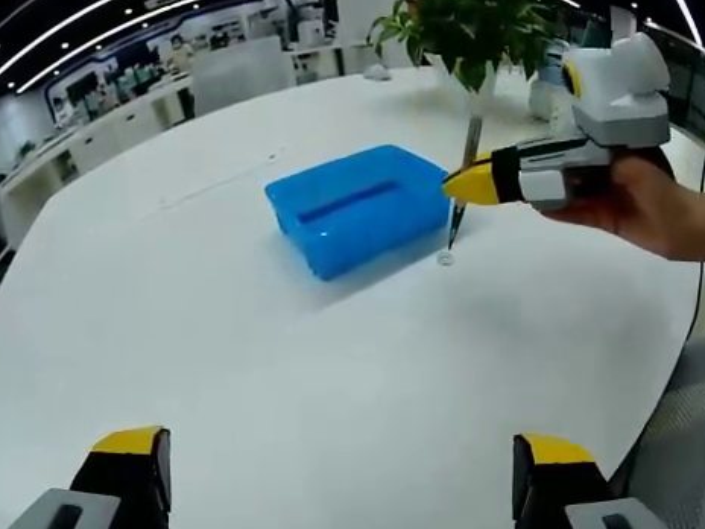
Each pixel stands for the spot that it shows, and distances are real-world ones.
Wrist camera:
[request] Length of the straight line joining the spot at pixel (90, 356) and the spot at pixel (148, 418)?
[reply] 12.3 centimetres
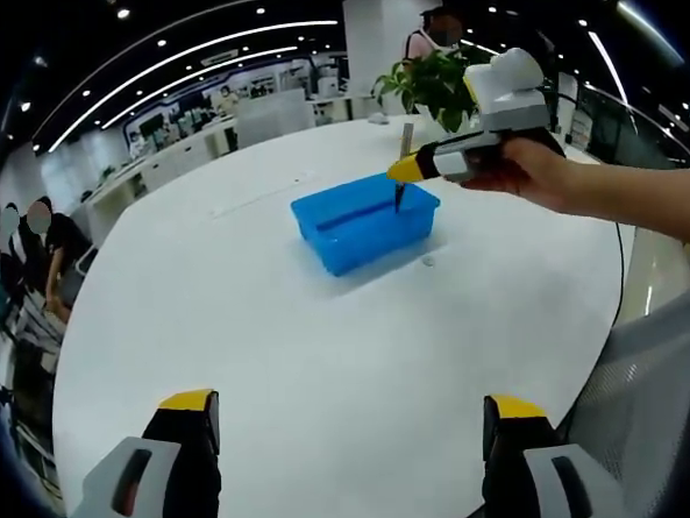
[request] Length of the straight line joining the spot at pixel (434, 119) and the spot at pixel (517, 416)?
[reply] 66.8 centimetres
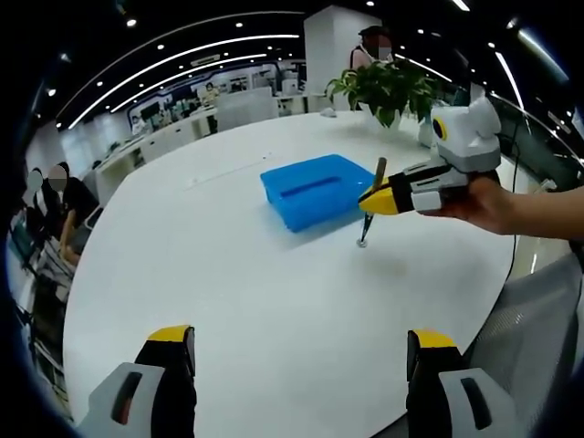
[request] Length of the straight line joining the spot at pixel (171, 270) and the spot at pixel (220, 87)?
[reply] 440.8 centimetres
